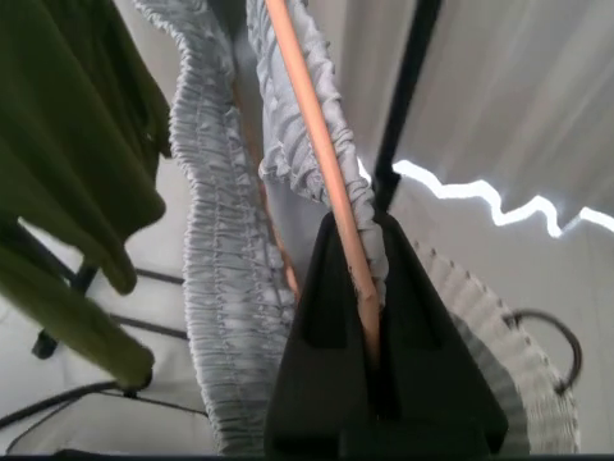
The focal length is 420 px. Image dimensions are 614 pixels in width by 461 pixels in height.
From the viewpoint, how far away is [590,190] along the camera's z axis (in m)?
1.217

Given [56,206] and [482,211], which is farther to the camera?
[482,211]

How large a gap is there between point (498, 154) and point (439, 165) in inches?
7.06

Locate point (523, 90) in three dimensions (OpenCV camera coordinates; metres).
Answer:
(0.548, -0.355, 1.015)

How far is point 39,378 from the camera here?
1046 millimetres

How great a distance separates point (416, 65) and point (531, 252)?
115.2cm

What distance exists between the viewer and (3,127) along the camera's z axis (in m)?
0.422

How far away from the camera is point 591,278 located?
1259 millimetres

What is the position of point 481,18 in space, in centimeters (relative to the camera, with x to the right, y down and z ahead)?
(38.9, -47.2, 89.5)

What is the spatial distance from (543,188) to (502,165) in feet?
0.555

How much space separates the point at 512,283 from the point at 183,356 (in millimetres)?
975

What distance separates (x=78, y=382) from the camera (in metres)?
1.046

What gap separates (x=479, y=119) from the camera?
3.686ft

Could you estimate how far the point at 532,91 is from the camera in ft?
3.316

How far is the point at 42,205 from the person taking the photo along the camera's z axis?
0.500 metres

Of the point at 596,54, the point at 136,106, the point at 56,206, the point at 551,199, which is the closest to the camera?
the point at 56,206

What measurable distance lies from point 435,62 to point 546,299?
2.547ft

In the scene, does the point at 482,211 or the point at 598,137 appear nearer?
the point at 598,137

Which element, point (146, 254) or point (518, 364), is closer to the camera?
point (518, 364)

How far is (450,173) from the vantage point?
132.8 centimetres

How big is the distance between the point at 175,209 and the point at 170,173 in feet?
0.451

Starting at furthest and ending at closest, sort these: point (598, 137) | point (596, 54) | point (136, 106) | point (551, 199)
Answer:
1. point (551, 199)
2. point (598, 137)
3. point (596, 54)
4. point (136, 106)

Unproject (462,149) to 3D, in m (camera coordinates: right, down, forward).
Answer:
(0.471, -0.247, 1.230)
